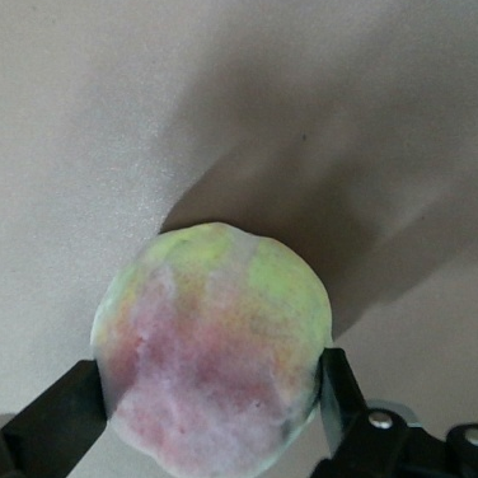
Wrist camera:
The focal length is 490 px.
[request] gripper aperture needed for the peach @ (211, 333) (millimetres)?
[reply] 70
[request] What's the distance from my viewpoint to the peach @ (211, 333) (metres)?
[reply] 0.129
